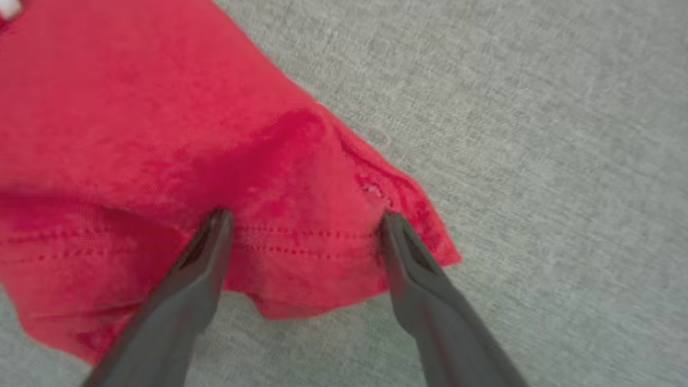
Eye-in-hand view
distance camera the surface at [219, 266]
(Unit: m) 0.087m
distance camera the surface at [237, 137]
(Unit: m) 0.083m
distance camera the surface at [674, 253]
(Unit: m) 0.121m
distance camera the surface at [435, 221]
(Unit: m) 0.110m
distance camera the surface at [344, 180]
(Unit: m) 0.093m
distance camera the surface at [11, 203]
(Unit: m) 0.068m
